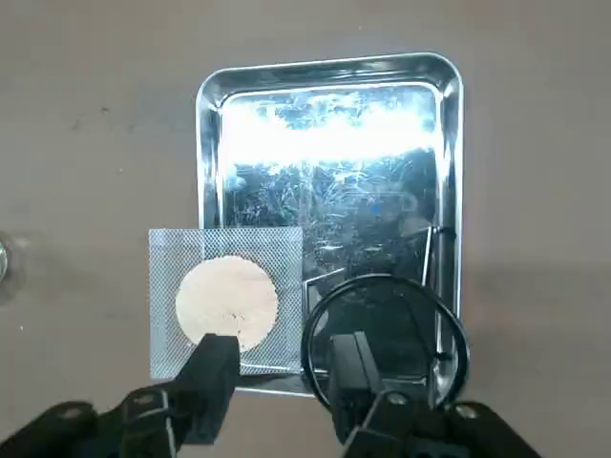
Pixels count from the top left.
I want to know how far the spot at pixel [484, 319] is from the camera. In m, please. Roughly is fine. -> Estimated at 0.29 meters.
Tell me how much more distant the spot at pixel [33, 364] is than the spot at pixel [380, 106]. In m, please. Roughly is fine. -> Roughly 0.09 meters.
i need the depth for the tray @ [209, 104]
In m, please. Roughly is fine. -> It's 0.30 meters away.
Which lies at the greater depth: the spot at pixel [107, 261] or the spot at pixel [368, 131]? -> The spot at pixel [107, 261] is the more distant one.
